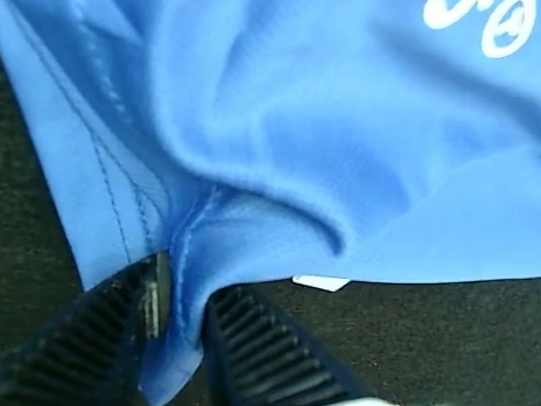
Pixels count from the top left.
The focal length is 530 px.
- Looking at this photo, what's the depth of pixel x=195, y=61 (inches)?
- about 4.3 in
- Pixel x=525, y=229 is how far from the camera (inches)?
- about 6.1 in
- I want to know how far pixel x=517, y=326 is from the camera. Answer in inches.
- about 7.4 in
- What depth does the camera see pixel x=11, y=120 at (inches)?
- about 4.5 in
- Which is further off, pixel x=352, y=312 or pixel x=251, y=218?
- pixel x=352, y=312
- Distance of pixel x=139, y=168 from the lens (inches)?
- about 4.7 in
